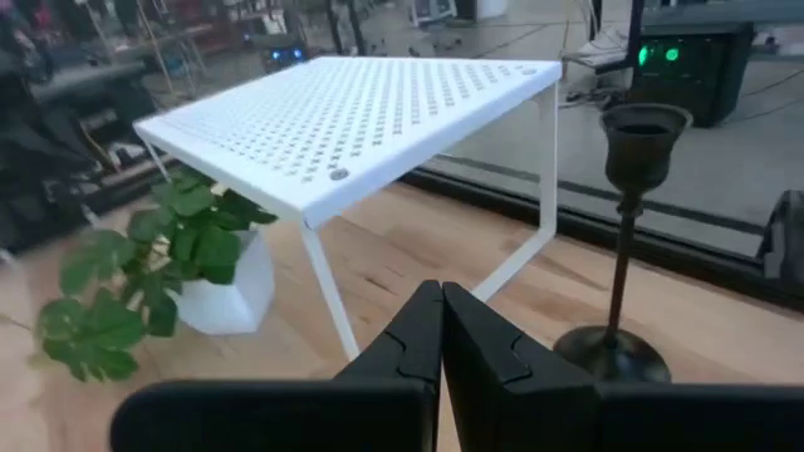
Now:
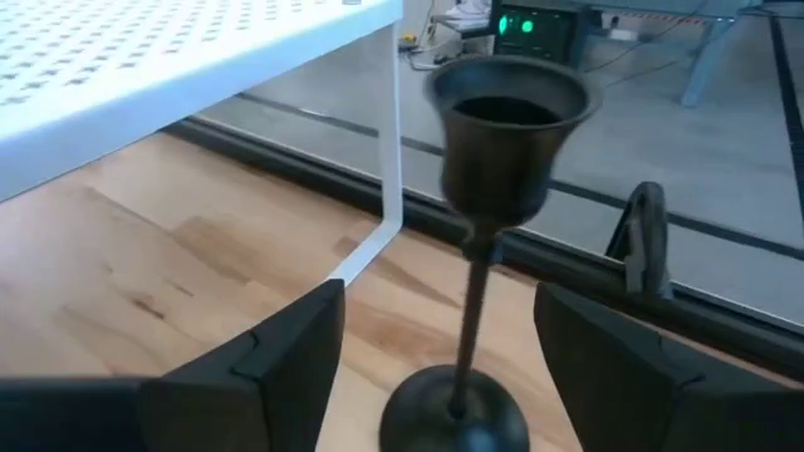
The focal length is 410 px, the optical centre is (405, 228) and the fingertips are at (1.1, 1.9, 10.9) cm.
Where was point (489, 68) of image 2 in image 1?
[631, 110]
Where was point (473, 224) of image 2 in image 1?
[623, 192]
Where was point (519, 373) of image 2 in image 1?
[660, 334]
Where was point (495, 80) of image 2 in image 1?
[635, 116]
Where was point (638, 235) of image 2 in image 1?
[780, 236]
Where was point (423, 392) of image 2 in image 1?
[582, 335]
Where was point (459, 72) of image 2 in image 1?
[615, 113]
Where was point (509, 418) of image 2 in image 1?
[652, 356]
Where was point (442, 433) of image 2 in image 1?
[600, 354]
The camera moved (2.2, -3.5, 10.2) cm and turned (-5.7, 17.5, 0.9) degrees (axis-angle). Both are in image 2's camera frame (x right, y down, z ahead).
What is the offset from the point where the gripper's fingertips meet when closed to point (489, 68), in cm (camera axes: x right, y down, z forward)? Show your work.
Match in image 1: (631, 110)
Lens distortion: small, but the parallax is too slight for a reliable depth
Depth by eye: about 9.1 cm
Right of the camera = (x - centre x) * depth / focal length = (489 - 405) * 9.1 / 410 = 1.9 cm
Down from the camera = (y - centre y) * depth / focal length = (68 - 228) * 9.1 / 410 = -3.6 cm
From the fingertips = (right, down, depth) - fingertips = (1.9, -3.6, 9.1) - (1.1, 1.9, 10.9) = (0.8, -5.5, -1.8) cm
Between the fingers? no
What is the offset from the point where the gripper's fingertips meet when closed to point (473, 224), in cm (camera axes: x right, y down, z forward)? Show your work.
Match in image 1: (623, 192)
Lens distortion: small
With the camera's turn undone = (623, 192) rotated by (5.7, -17.5, -0.9) degrees = (482, 154)
Shift in y = 154 - 224 = -70 px
Pixels from centre = 154 - 228 = -74 px
Depth = (focal length * move down - pixels from centre * move ahead) / shift = (410 * (-3.5) - (-74) * 10.2) / (-70) = (-1435 - (-754.8)) / (-70) = -680.2 / (-70) = 9.7 cm
Right of the camera = (x - centre x) * depth / focal length = (473 - 405) * 9.7 / 410 = 1.6 cm
Down from the camera = (y - centre y) * depth / focal length = (224 - 228) * 9.7 / 410 = -0.1 cm
From the fingertips = (right, down, depth) - fingertips = (1.6, -0.1, 9.7) - (1.1, 1.9, 10.9) = (0.5, -2.0, -1.2) cm
Between the fingers? no
